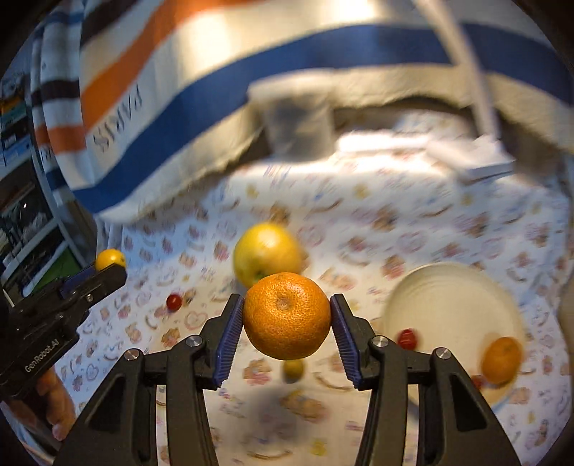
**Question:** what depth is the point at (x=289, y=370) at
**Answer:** 18.3 cm.

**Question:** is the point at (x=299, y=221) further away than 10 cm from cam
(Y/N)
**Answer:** Y.

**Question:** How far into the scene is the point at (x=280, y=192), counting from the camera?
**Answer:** 26.0 cm.

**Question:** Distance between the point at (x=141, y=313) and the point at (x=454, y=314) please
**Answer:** 44.0 cm.

